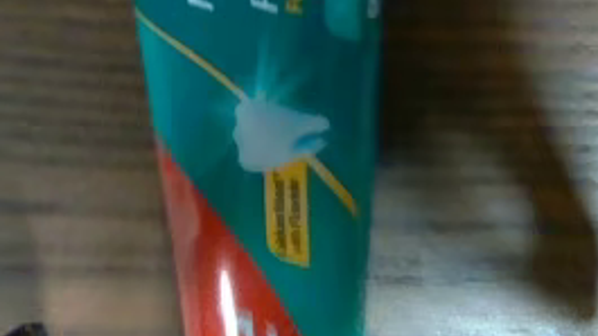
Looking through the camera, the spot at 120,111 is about 0.09 m away.
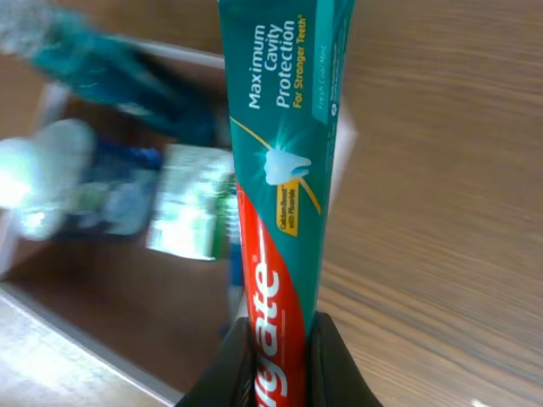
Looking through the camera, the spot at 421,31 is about 0.27 m away.
